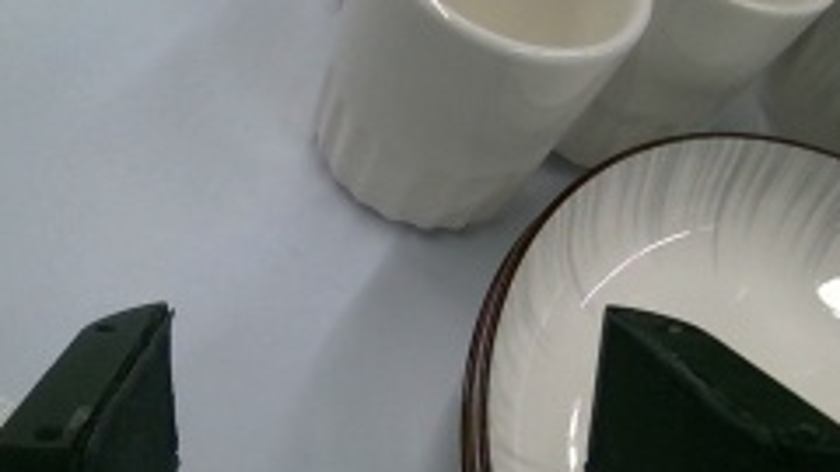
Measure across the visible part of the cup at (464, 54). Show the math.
Physical size: about 5.8 cm
Opposite edges: (340, 27), (600, 85)
Size in the image = sqrt((600 - 340)^2 + (85 - 27)^2) = 266 px
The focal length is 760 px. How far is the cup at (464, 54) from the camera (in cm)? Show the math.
Depth = focal length * physical size / size in the image = 760 * 5.8 / 266 = 16.6 cm
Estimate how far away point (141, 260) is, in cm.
18.5
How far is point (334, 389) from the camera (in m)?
0.18
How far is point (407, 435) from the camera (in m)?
0.18
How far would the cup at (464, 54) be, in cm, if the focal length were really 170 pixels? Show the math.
Depth = focal length * physical size / size in the image = 170 * 5.8 / 266 = 3.7 cm
